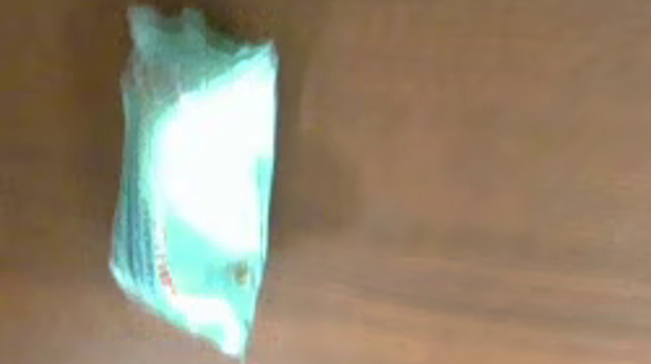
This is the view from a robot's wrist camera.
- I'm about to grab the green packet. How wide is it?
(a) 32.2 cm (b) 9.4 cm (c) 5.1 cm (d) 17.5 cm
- (c)
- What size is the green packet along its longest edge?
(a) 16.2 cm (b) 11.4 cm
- (b)
